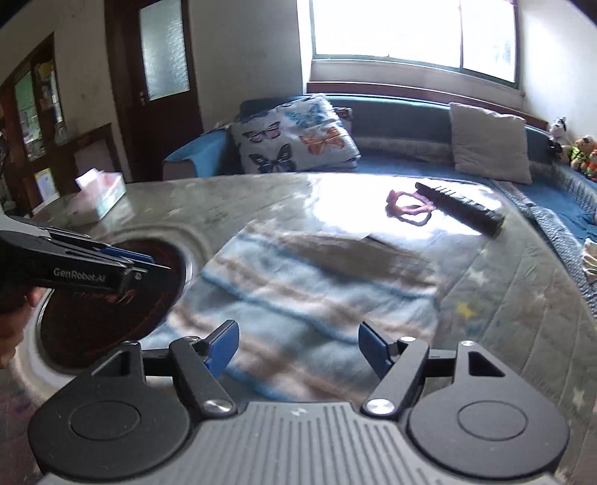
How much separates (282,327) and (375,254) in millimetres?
115

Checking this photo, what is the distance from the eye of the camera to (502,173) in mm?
1355

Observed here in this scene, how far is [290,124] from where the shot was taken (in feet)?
4.619

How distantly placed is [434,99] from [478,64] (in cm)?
89.4

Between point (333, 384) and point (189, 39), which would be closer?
point (333, 384)

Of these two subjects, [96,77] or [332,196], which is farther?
[96,77]

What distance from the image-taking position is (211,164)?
1332 mm

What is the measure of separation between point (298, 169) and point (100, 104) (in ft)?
6.866

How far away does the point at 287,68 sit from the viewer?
1563 mm

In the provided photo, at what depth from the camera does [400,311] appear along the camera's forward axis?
214 millimetres

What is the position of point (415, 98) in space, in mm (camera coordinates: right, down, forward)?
(897, -1236, 1741)

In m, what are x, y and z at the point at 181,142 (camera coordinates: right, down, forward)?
(-1.010, -0.998, 2.088)

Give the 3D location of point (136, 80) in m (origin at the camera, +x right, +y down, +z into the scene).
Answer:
(-1.511, -1.659, 1.840)

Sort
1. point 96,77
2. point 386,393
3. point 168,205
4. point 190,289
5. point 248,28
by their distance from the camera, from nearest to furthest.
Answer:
point 386,393 < point 190,289 < point 168,205 < point 248,28 < point 96,77

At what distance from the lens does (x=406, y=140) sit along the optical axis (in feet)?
5.153

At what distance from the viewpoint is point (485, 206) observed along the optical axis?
0.355 m

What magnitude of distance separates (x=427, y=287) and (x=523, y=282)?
15.5cm

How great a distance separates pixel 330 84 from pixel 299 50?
0.394 m

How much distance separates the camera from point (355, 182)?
1.544ft

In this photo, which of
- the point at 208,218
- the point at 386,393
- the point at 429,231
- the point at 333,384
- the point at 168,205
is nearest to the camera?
the point at 386,393

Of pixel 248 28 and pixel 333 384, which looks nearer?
pixel 333 384

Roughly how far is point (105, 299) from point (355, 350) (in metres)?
0.283

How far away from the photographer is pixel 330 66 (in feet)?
6.417
